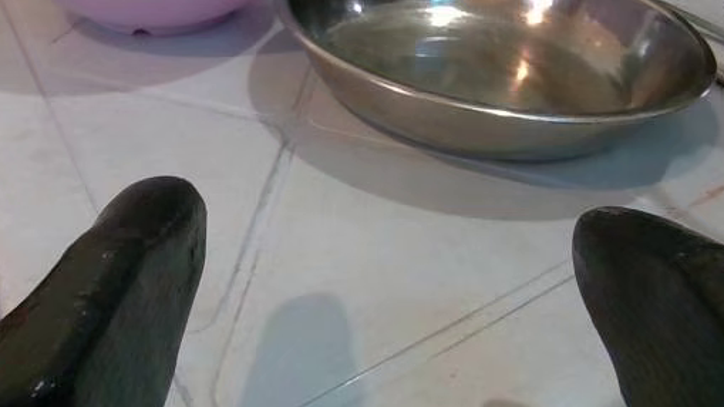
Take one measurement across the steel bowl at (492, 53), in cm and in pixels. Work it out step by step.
Actual span ≈ 13.9 cm
Opposite edges: (290, 31), (713, 78)
Span in the image = √((713 - 290)² + (78 - 31)²) = 426 px
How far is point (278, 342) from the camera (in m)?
0.13
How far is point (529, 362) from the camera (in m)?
0.14
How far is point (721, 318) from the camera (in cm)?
6.5
